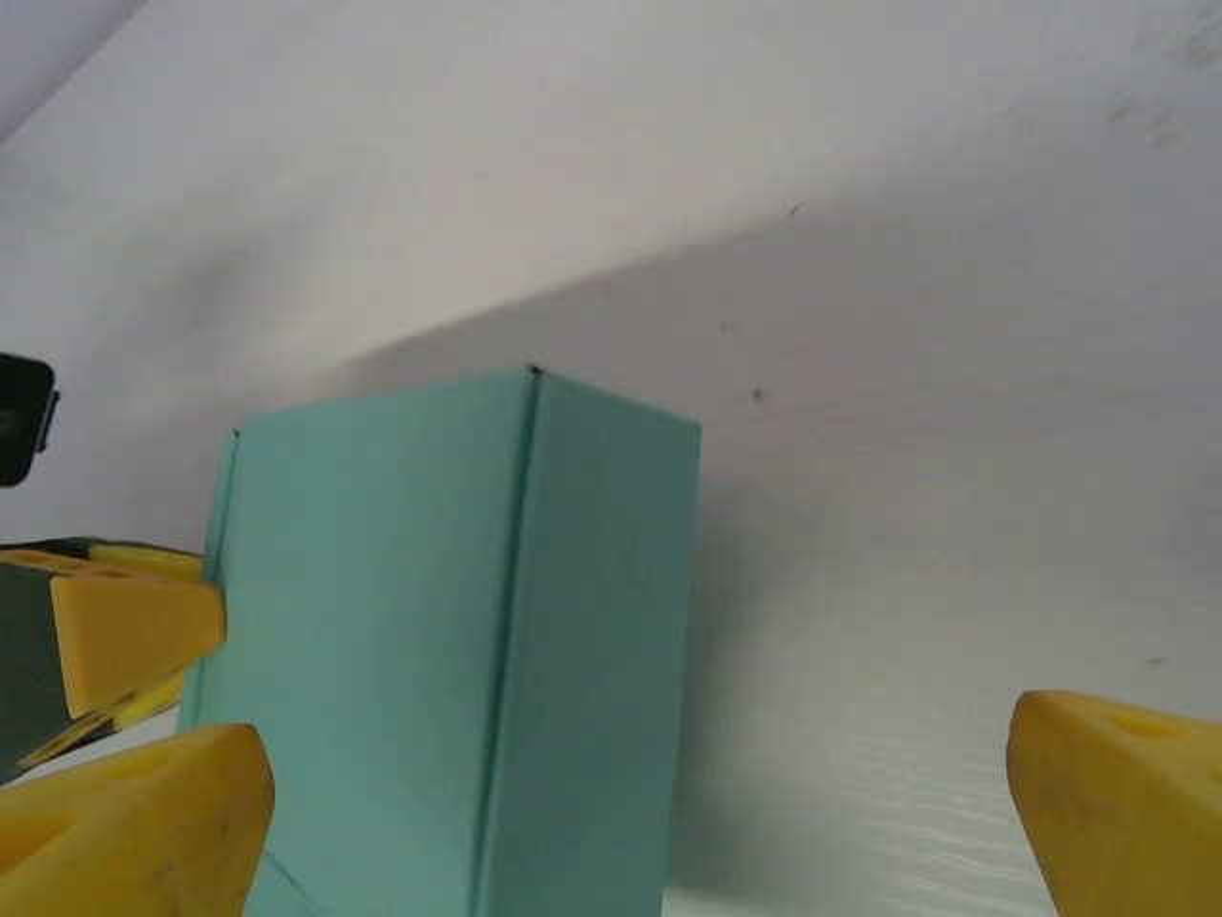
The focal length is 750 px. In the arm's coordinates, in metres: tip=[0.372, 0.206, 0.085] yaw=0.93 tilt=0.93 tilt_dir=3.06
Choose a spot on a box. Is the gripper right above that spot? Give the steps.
Box: pixel (461, 652)
Going straight down, the gripper lands at: (823, 719)
Offset right in the picture: about -0.025 m
Offset up in the picture: about 0.011 m
Picture right, in the arm's axes = (cos(yaw), sin(yaw)) = (cos(0.93), sin(0.93)) = (0.598, 0.802)
Picture up, in the arm's axes = (-sin(yaw), cos(yaw)) = (-0.802, 0.598)
Move = offset right * picture right + offset up * picture up = -0.025 * (0.598, 0.802) + 0.011 * (-0.802, 0.598) = (-0.024, -0.013) m
Target = tip + move = (0.372, 0.206) + (-0.024, -0.013) = (0.348, 0.193) m
Length of the move = sqrt((-0.024)^2 + (-0.013)^2) = 0.027 m
Lined up (within 0.02 m)? 0.027 >= 0.02, so no
